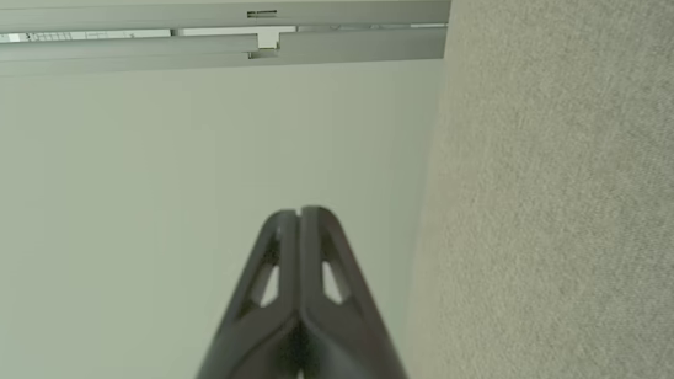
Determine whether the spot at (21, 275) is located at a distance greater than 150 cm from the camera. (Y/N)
N
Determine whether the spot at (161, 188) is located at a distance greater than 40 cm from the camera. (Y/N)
Y
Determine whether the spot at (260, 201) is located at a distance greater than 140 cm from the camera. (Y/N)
N
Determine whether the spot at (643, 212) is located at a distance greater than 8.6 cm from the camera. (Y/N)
Y
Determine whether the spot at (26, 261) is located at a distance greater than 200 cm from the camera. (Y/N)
N
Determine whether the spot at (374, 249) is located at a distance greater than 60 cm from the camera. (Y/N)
Y
